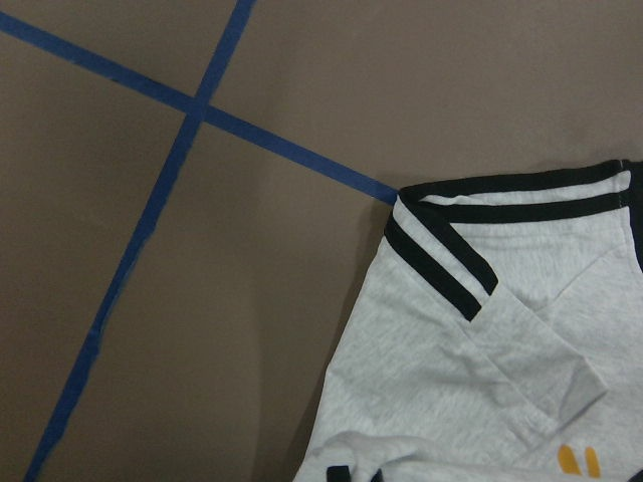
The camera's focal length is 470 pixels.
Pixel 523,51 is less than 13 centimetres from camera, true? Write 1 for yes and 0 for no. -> 0
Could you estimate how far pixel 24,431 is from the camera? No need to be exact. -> 25 centimetres
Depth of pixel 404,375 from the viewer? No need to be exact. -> 28 centimetres
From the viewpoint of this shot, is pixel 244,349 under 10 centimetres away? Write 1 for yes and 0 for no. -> 0
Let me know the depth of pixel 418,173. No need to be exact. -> 28 centimetres
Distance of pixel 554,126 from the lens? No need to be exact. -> 30 centimetres
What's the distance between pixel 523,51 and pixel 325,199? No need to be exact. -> 16 centimetres
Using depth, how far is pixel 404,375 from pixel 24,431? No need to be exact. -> 21 centimetres
